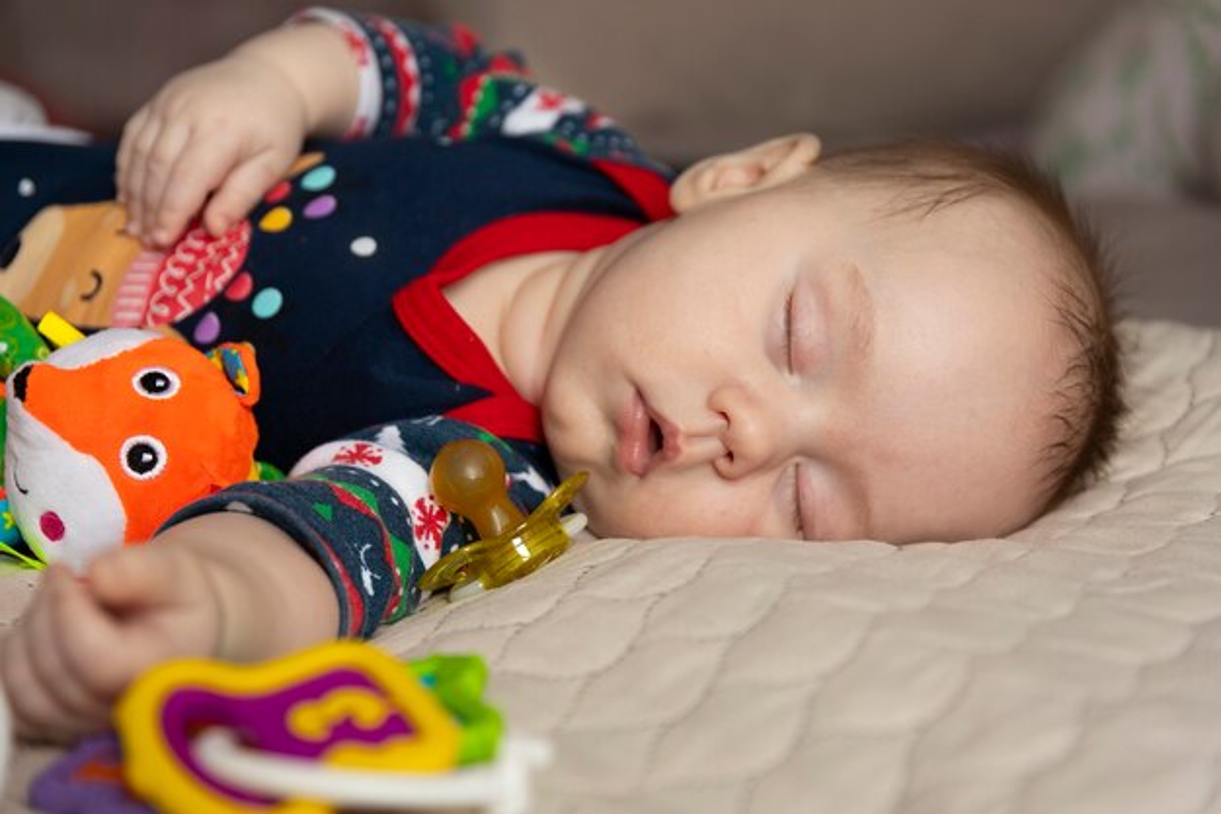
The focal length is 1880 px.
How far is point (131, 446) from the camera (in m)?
0.44
